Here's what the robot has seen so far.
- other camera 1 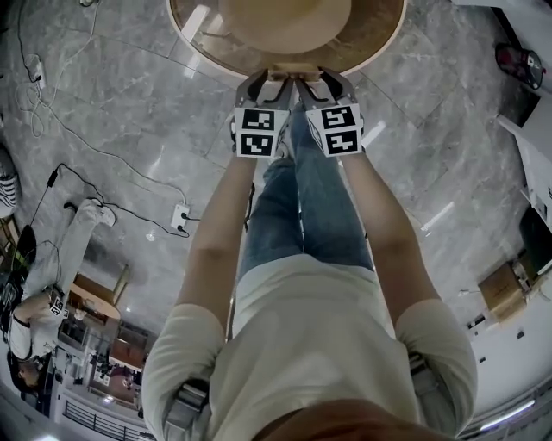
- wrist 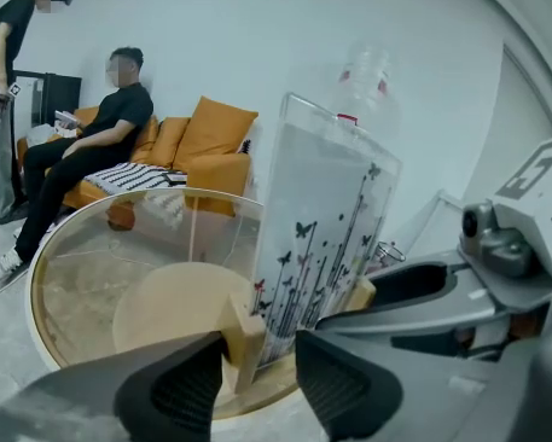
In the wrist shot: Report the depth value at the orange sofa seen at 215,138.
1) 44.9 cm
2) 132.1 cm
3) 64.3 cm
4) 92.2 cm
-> 4)
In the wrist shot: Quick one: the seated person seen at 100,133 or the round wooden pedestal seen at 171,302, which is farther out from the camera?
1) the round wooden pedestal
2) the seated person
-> 2)
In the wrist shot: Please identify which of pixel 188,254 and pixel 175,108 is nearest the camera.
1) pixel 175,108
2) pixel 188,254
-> 2)
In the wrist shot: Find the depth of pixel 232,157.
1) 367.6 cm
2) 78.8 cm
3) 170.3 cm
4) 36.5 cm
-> 2)
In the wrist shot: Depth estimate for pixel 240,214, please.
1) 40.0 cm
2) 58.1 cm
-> 2)
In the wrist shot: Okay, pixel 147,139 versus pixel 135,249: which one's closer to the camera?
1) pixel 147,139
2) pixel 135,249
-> 2)
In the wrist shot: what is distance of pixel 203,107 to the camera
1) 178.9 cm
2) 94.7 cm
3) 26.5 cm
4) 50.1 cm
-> 2)
